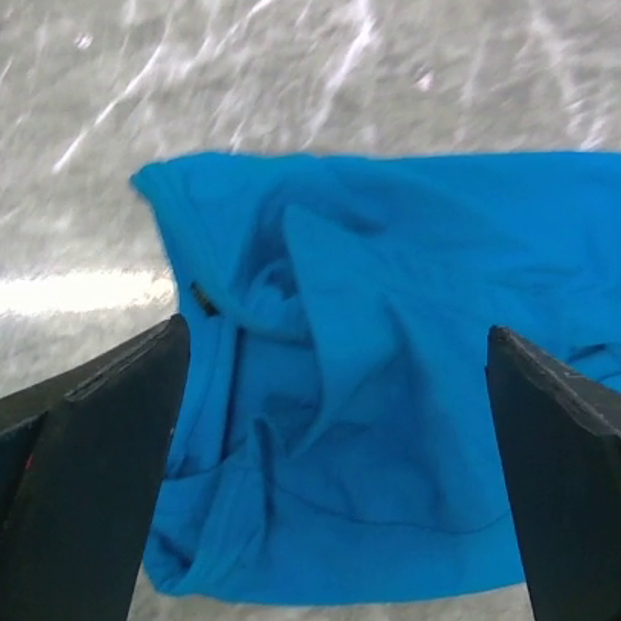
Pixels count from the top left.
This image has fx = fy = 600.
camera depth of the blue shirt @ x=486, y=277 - 314 mm
